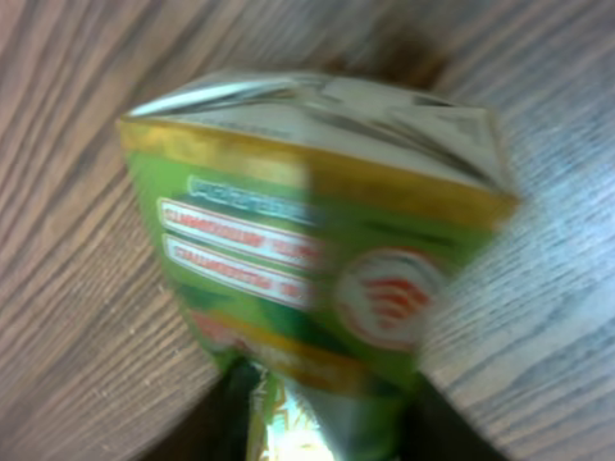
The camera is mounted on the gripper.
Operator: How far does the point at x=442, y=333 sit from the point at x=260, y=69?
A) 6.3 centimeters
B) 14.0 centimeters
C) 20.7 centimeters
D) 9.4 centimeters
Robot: D)
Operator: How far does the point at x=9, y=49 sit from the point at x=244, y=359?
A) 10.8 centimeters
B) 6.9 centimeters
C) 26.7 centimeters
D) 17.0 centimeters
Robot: A)
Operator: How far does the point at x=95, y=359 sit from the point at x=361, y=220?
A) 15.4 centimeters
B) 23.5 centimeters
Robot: A)
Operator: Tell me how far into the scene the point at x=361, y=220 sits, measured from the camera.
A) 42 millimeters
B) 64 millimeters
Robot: B)
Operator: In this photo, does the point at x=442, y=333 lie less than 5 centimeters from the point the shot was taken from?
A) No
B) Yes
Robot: A)
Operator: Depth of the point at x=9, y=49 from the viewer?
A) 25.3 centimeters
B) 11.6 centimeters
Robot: B)
